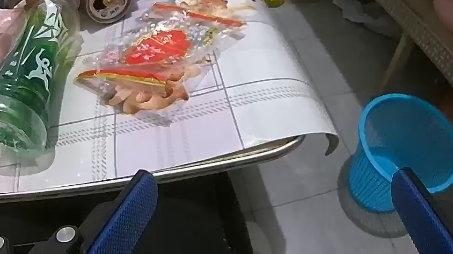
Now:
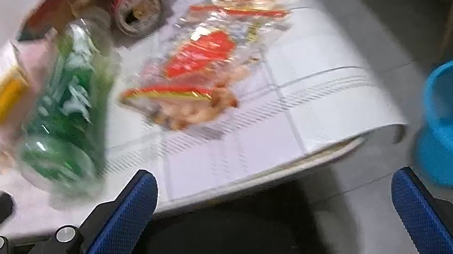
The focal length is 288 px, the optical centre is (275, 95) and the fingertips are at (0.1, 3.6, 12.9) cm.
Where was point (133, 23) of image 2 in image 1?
[101, 9]
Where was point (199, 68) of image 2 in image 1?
[156, 60]
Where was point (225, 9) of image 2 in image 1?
[187, 11]
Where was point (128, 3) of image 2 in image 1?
out of view
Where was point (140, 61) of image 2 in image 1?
[101, 46]
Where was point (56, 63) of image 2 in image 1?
[26, 33]
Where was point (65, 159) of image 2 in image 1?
[23, 124]
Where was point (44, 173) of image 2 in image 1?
out of view
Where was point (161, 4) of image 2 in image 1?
out of view
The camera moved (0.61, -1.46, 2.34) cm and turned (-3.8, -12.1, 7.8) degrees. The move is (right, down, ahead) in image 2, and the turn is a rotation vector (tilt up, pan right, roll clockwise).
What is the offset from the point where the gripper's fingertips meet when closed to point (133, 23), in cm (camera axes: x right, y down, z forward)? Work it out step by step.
Same point in image 1: (101, 9)
Lens distortion: too large to triangulate
Depth by eye ≈ 29.8 cm
Right of the camera ≈ -16.5 cm
Down from the camera ≈ -8.4 cm
Offset = (right, down, depth) - fingertips = (-16.5, -8.4, 29.8) - (0.1, 3.6, 12.9) = (-16.6, -12.0, 16.9) cm
Would the fingertips close on that exact spot? no
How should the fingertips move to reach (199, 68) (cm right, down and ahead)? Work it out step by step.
Same point in image 1: (156, 60)
Lens distortion: too large to triangulate
Depth by eye ≈ 26.0 cm
Right of the camera ≈ -7.1 cm
Down from the camera ≈ -2.4 cm
Offset = (right, down, depth) - fingertips = (-7.1, -2.4, 26.0) - (0.1, 3.6, 12.9) = (-7.2, -6.0, 13.1) cm
Would the fingertips close on that exact spot? no
